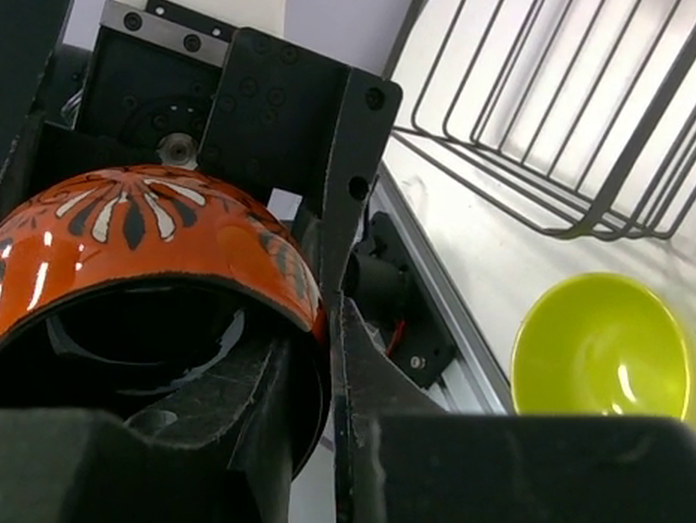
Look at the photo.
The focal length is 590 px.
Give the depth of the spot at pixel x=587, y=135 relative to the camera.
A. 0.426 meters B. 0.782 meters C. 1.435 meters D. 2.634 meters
A
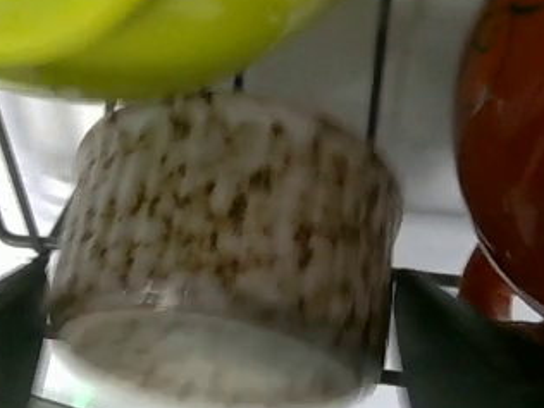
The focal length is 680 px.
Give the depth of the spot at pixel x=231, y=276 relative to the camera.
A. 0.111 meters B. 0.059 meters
A
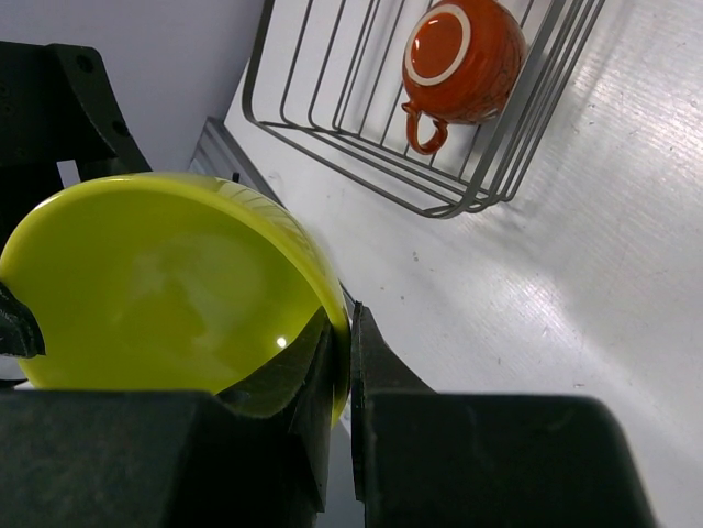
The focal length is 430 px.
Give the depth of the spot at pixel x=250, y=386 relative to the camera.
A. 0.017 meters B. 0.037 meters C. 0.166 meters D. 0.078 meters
D
